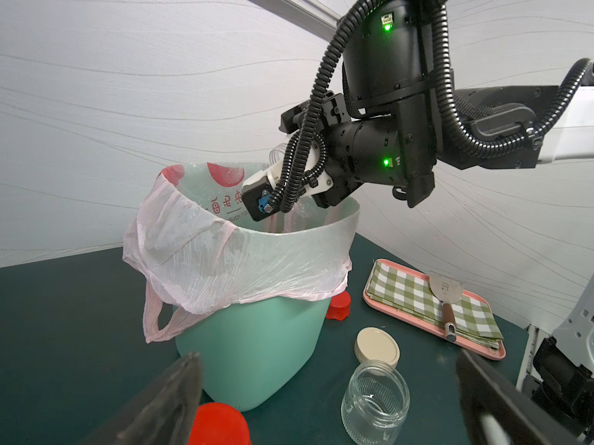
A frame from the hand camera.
What horizontal-and-vertical displacement aligns the gripper with the red lid seen at (221, 435) (centimeters)? Answer: left 8.2, down 13.7
Compute the distance along the gripper's forward axis from the finger tips to the red lid seen at (221, 435). (Unit: centimeters) Number only. Answer: 4.6
